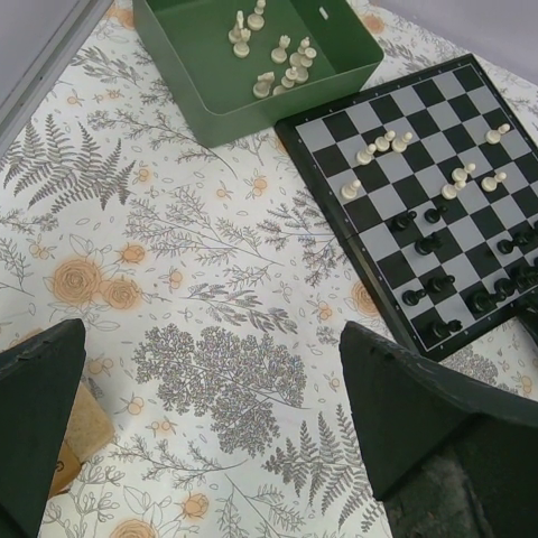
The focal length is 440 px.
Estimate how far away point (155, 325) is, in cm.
38.9
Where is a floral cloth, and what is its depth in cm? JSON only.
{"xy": [215, 290], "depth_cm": 40.7}
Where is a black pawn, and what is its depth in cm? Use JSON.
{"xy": [411, 297], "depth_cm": 41.6}
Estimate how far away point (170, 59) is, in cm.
41.4
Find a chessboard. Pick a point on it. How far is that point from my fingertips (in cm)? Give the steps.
Where the fingertips would meet: at (210, 329), depth ~ 14.9 cm
Chessboard: at (503, 247), depth ~ 45.0 cm
Ahead = object depth - fingertip depth = 45.0 - 14.9 = 30.1 cm
Right of the fingertips ~ 30.1 cm
Down from the fingertips ~ -4.6 cm
Straight-line distance = sqrt(ahead**2 + right**2 + down**2) = sqrt(30.1**2 + 30.1**2 + (-4.6)**2) = 42.8 cm
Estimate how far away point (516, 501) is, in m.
0.06
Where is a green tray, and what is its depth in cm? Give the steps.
Position in the image: (183, 33)
Edges: (161, 73), (371, 73)
Apparent size = 371 - 161 = 210 px
Physical size ~ 21.4 cm
Depth = focal length * physical size / apparent size = 440 * 21.4 / 210 = 44.8 cm
